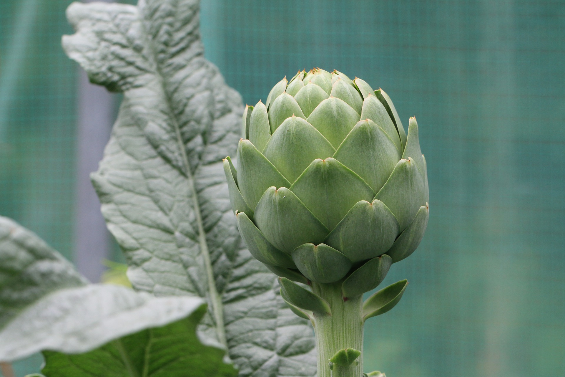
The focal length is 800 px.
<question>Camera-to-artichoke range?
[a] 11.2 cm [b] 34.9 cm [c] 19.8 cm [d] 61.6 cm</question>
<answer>[b]</answer>
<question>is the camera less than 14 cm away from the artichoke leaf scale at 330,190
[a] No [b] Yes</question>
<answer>[a]</answer>
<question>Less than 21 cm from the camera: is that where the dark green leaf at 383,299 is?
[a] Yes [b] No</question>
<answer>[b]</answer>
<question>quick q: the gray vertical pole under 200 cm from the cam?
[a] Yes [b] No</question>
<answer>[a]</answer>
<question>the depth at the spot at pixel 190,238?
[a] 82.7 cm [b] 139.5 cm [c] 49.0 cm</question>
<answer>[c]</answer>
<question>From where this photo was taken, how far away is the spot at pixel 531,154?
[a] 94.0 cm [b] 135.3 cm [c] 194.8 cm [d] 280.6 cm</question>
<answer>[b]</answer>
